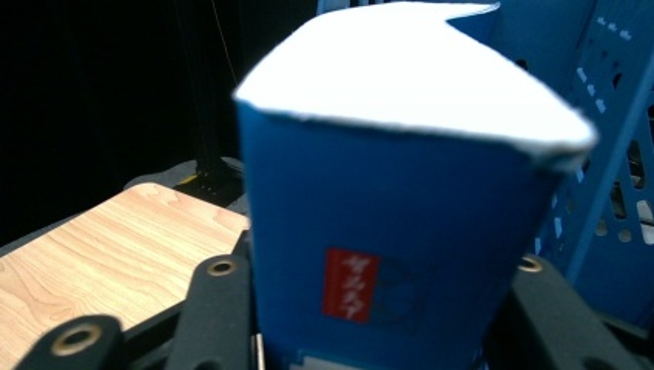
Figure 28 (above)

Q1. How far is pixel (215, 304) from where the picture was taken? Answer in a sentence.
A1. The photo places pixel (215, 304) at a depth of 0.068 meters.

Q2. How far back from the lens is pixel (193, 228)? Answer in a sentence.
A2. From where the picture was taken, pixel (193, 228) is about 0.395 meters away.

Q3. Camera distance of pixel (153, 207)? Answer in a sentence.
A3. The distance from the camera to pixel (153, 207) is 0.428 meters.

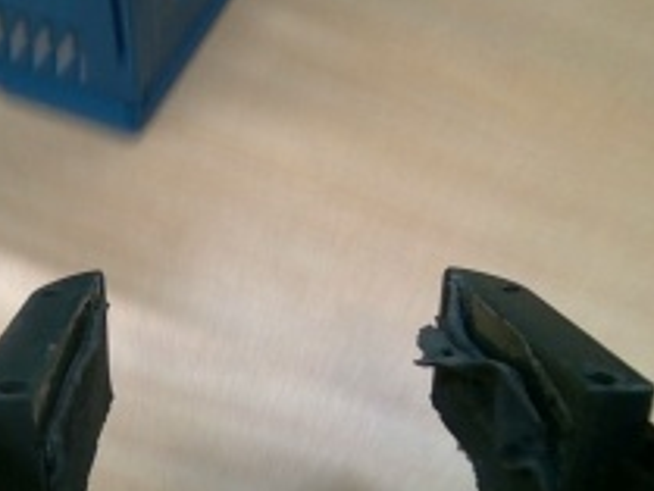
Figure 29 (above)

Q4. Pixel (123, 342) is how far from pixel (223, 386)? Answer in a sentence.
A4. The estimated distance from pixel (123, 342) to pixel (223, 386) is 0.022 meters.

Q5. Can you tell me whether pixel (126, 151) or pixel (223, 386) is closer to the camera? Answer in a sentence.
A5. Comparing how far pixel (126, 151) and pixel (223, 386) are from the camera, the nearer is pixel (223, 386).

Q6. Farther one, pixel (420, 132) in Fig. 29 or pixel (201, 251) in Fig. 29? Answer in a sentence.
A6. Of pixel (420, 132) in Fig. 29 and pixel (201, 251) in Fig. 29, the more distant from the viewpoint is pixel (420, 132) in Fig. 29.

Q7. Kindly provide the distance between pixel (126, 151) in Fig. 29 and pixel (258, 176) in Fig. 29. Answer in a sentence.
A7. The estimated distance from pixel (258, 176) in Fig. 29 to pixel (126, 151) in Fig. 29 is 0.032 meters.

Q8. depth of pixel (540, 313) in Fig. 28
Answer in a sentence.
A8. The estimated depth of pixel (540, 313) in Fig. 28 from the camera is 0.063 meters.

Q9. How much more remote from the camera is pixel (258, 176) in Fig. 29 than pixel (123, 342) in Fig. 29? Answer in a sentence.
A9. The depth of pixel (258, 176) in Fig. 29 exceeds that of pixel (123, 342) in Fig. 29 by 0.028 meters.

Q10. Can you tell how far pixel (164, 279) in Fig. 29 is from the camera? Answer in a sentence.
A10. By my estimate, pixel (164, 279) in Fig. 29 is 0.141 meters from the camera.

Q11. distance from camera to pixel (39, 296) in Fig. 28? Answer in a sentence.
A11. Pixel (39, 296) in Fig. 28 appears at a camera distance of 0.310 meters.

